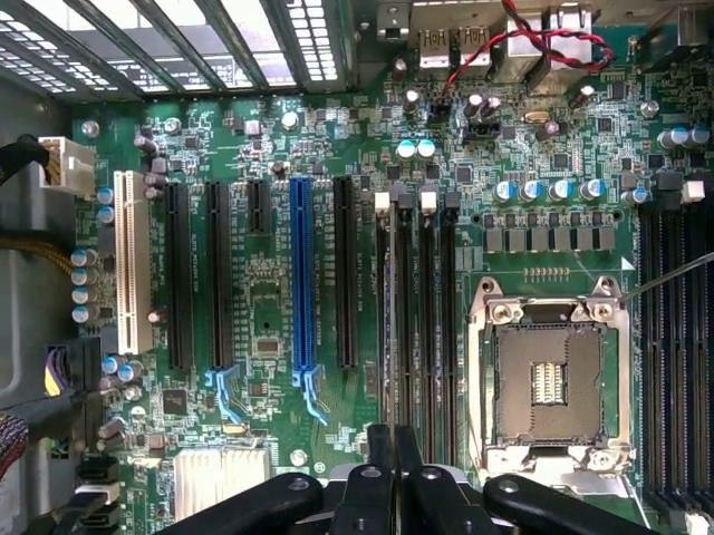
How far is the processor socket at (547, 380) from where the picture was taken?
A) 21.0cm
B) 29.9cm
A
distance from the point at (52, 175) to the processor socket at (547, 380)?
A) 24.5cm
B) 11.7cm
A
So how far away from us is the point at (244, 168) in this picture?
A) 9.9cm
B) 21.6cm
B
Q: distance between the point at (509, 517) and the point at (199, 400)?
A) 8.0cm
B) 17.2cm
B
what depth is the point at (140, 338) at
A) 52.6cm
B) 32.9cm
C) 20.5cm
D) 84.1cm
C
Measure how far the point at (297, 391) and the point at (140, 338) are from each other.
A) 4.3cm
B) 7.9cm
B
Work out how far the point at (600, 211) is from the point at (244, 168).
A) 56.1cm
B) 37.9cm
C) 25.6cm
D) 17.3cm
D
